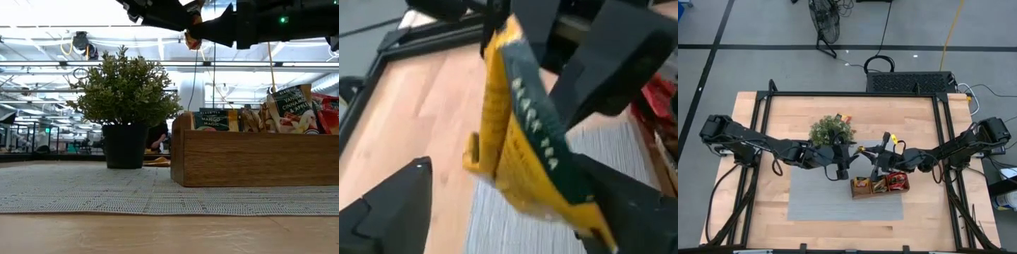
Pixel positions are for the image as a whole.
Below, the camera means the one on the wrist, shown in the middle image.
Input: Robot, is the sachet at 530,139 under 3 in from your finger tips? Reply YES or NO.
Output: YES
